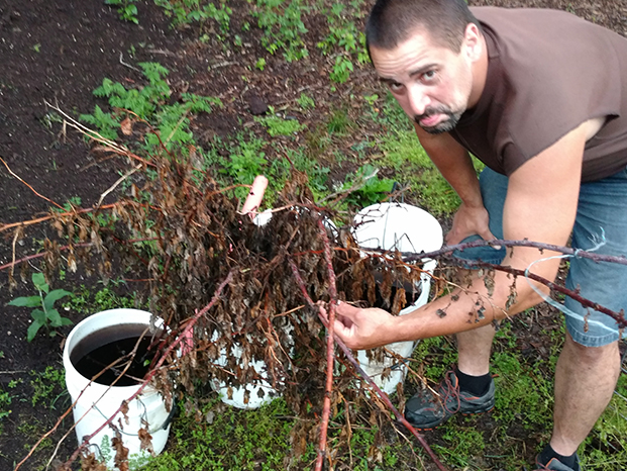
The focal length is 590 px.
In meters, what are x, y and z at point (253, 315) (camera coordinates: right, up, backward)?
(-0.18, -0.24, -1.76)

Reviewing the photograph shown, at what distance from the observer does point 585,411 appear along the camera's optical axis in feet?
7.51

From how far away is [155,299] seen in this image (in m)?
1.90

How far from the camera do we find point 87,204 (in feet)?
11.1

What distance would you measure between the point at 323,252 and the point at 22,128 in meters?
2.74

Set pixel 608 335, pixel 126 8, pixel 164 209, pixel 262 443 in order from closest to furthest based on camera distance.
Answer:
pixel 164 209 → pixel 608 335 → pixel 262 443 → pixel 126 8

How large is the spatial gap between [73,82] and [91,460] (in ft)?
11.1

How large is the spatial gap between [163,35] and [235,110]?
3.66 feet

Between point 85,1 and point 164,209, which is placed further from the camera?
point 85,1

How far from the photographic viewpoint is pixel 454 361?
296cm

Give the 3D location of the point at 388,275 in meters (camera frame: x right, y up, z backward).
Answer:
(0.23, -0.12, -1.82)

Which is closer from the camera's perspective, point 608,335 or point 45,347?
point 608,335

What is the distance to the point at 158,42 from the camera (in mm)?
4749

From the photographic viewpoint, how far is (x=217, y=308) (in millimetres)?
1869

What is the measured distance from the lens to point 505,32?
1855 millimetres

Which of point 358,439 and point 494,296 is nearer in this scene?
point 494,296

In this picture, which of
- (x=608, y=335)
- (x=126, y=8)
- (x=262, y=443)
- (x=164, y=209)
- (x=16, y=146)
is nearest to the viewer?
(x=164, y=209)

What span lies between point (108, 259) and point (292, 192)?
60cm

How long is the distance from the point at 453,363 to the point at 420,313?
3.86 feet

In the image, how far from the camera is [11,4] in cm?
460

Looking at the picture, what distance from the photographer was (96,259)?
3114 mm

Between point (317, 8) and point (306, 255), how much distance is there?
13.8 feet

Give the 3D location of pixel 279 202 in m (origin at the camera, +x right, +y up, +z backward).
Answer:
(-0.11, 0.11, -1.93)
